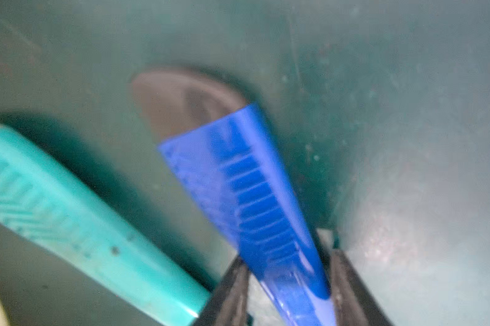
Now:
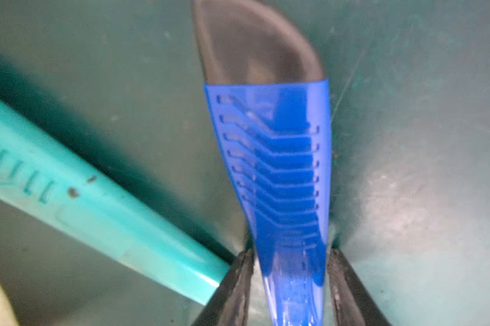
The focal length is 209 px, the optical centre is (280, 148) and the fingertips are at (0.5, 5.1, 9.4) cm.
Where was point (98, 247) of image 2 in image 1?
[125, 296]
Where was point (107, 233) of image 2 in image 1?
[136, 285]
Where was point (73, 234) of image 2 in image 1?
[109, 286]
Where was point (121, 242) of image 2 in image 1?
[146, 292]
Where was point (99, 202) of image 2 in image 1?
[134, 258]
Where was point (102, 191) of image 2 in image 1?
[138, 248]
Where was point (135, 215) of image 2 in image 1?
[161, 269]
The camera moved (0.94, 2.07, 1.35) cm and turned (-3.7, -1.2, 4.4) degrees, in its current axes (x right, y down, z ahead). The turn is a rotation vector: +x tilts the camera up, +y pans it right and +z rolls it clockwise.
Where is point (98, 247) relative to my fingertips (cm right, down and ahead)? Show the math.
Same point in image 1: (125, 296)
Lens distortion: small
With the camera's turn undone = (125, 296) rotated by (3.7, 1.2, -4.4) degrees = (149, 285)
Parallax in x = 149 − 98 = 51 px
Pixels from centre = 149 − 280 = -131 px
Depth = (focal length × move right − pixels from centre × move ahead) ÷ parallax = (209 × 0.94 − (-131) × 1.35) ÷ 51 = (196.46 − (-176.85)) ÷ 51 = 373.31 ÷ 51 = 7.3 cm
Right of the camera ≈ -6.4 cm
Down from the camera ≈ 3.3 cm
From the fingertips = (right, down, depth) − fingertips = (-6.4, 3.3, 7.3) − (0.5, 5.1, 9.4) = (-6.9, -1.8, -2.1) cm
If I closed now, would that point be between the fingertips? no
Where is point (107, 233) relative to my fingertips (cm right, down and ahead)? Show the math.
Same point in image 1: (136, 285)
Lens distortion: small
With the camera's turn undone = (136, 285) rotated by (3.7, 1.2, -4.4) degrees = (158, 275)
Parallax in x = 158 − 107 = 51 px
Pixels from centre = 158 − 280 = -122 px
Depth = (focal length × move right − pixels from centre × move ahead) ÷ parallax = (209 × 0.94 − (-122) × 1.35) ÷ 51 = (196.46 − (-164.7)) ÷ 51 = 361.16 ÷ 51 = 7.1 cm
Right of the camera ≈ -5.9 cm
Down from the camera ≈ 2.7 cm
From the fingertips = (right, down, depth) − fingertips = (-5.9, 2.7, 7.1) − (0.5, 5.1, 9.4) = (-6.4, -2.4, -2.3) cm
If I closed now, would that point be between the fingertips? no
